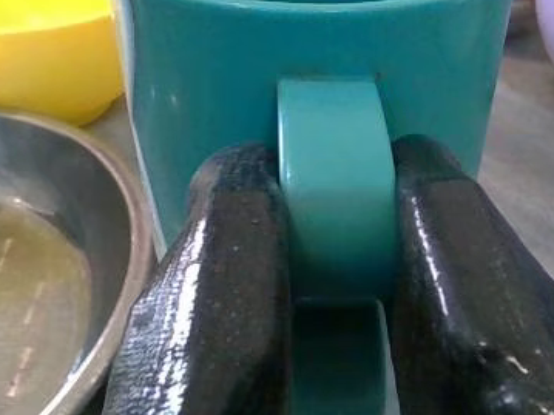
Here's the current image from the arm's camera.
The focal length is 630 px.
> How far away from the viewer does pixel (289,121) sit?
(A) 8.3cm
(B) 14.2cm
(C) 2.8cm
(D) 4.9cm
A
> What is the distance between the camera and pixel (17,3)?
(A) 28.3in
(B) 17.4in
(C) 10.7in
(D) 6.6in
C
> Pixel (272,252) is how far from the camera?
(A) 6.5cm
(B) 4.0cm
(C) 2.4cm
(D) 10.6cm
A
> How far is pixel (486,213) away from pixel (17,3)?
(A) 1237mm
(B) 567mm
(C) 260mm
C
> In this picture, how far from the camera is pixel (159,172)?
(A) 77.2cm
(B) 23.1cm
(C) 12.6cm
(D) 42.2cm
C
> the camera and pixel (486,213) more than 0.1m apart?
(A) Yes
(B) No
B
